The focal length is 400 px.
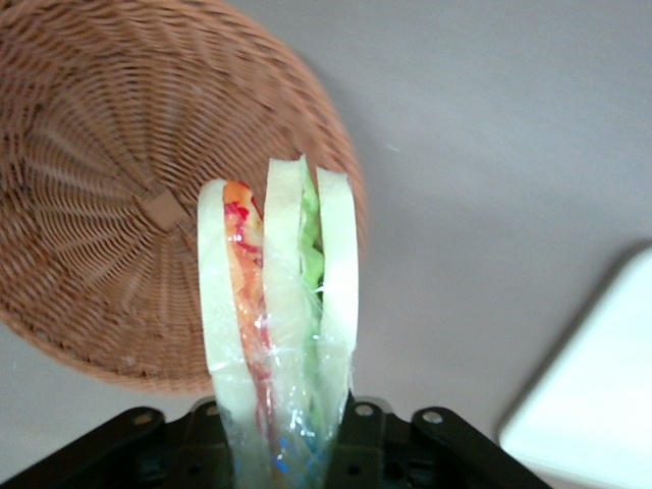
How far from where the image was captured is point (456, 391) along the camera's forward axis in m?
0.40

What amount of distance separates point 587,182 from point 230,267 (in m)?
0.32

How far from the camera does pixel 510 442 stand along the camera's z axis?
1.363ft

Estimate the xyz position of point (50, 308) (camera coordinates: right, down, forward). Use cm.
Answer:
(-22.4, 4.7, 31.6)

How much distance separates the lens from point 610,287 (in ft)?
1.13

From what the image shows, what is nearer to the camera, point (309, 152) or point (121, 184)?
point (309, 152)

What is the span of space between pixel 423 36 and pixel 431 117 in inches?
2.15

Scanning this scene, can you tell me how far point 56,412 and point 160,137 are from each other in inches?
12.57

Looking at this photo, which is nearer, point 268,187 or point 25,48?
point 268,187

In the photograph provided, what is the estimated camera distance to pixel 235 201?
0.367 ft

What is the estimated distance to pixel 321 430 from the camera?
0.349 ft

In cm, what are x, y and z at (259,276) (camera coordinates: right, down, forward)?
(-1.9, 0.7, 10.8)

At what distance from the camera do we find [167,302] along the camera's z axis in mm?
338

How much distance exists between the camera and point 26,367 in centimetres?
38.2

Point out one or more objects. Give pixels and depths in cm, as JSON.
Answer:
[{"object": "tray", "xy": [600, 397], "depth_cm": 39.6}, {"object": "sandwich", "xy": [280, 306], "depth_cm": 10.7}, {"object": "basket", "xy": [103, 204], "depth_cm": 30.0}]

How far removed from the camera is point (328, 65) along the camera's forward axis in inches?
10.88

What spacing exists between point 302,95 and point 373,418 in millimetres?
186

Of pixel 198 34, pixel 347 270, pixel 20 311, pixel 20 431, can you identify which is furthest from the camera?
pixel 20 431
